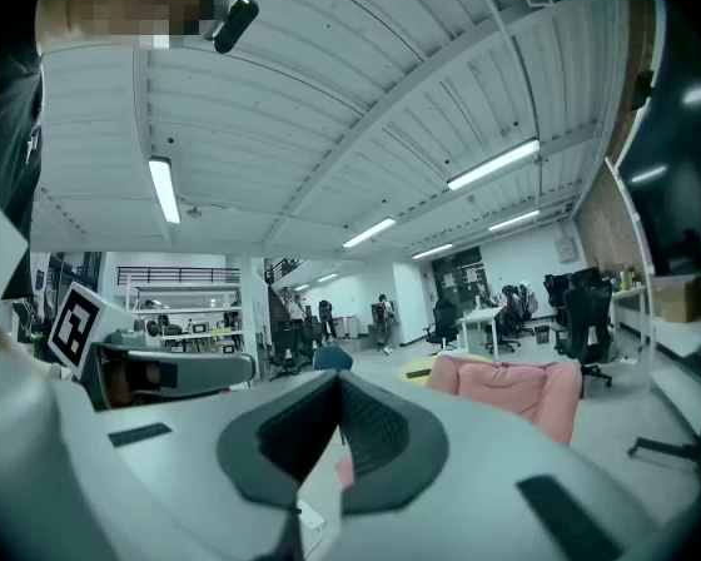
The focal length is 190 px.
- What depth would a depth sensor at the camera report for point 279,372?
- 3.06 meters
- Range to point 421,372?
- 1.05 meters
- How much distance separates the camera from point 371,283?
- 5.02 meters
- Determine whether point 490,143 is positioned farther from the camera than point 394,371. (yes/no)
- no
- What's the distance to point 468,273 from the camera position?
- 4.66 meters
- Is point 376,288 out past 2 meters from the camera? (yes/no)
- yes
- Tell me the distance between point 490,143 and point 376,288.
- 3.89 meters
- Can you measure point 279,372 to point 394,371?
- 2.06 meters
